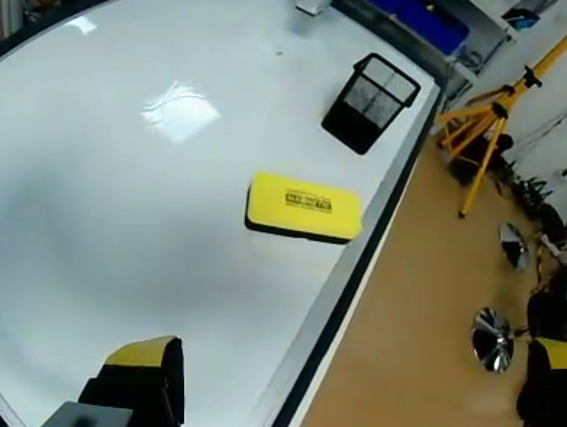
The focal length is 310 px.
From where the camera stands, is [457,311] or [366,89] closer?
[366,89]

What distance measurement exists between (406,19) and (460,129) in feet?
2.72

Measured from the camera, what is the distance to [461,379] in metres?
1.08

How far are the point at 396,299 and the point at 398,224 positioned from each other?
1.311ft

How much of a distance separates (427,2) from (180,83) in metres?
1.83

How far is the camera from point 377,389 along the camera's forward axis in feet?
3.24

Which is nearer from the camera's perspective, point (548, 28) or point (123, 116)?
point (123, 116)

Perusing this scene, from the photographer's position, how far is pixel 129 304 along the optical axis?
8.52 inches

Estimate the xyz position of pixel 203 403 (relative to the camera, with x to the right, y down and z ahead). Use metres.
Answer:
(-0.069, 0.141, 0.196)

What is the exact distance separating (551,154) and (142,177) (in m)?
2.83

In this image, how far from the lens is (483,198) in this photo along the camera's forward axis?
182.0cm

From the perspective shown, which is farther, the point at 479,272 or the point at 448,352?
the point at 479,272

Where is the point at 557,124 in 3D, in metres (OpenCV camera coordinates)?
(2.112, -0.737, 1.612)

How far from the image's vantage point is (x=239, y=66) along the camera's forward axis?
0.40 metres

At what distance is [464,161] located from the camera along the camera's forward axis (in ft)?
5.60

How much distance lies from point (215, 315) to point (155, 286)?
0.178 feet

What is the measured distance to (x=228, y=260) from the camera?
26.2 cm

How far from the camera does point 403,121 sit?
46.4 centimetres

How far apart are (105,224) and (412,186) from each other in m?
1.64

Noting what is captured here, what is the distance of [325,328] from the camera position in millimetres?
259

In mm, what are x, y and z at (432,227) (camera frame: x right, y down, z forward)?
(796, 76, 1500)

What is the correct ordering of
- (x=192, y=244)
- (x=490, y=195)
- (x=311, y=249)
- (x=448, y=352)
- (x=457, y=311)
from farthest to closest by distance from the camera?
(x=490, y=195) → (x=457, y=311) → (x=448, y=352) → (x=311, y=249) → (x=192, y=244)

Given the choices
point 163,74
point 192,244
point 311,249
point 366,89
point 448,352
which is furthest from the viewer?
point 448,352
